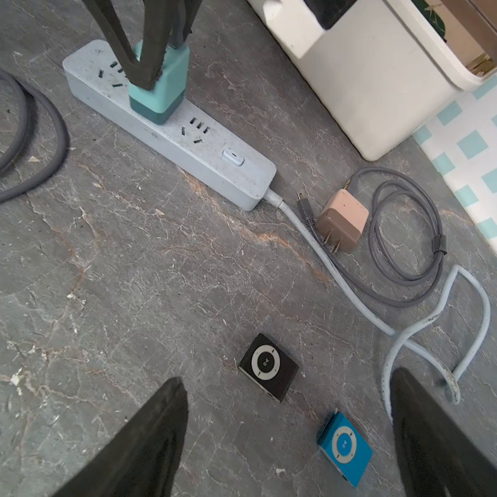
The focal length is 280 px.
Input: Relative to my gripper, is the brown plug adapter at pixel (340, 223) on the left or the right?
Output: right
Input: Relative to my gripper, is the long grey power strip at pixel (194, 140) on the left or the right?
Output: left
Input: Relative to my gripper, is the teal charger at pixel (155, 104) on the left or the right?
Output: left
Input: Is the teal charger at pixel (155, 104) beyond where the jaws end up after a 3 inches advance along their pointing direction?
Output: yes
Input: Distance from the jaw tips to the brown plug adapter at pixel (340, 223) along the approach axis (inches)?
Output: 7.3 inches
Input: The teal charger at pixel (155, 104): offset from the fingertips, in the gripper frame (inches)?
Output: left: 3.7 inches / up: 3.2 inches / forward: 6.2 inches
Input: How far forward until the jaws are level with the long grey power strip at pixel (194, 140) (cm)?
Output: 17.5 centimeters
